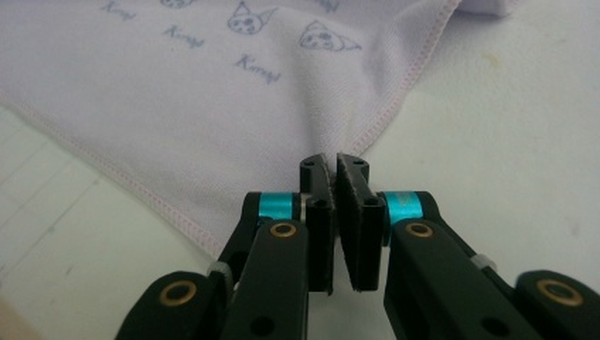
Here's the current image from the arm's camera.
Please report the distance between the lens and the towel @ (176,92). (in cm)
~15.6 cm
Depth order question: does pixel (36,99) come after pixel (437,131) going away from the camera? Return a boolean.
true
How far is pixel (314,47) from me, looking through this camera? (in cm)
~15.9 cm
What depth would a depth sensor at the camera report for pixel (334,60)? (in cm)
~15.3 cm
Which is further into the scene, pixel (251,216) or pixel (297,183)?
pixel (297,183)
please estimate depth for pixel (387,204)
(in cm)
~8.0 cm
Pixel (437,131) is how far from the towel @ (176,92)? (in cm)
~12.6 cm
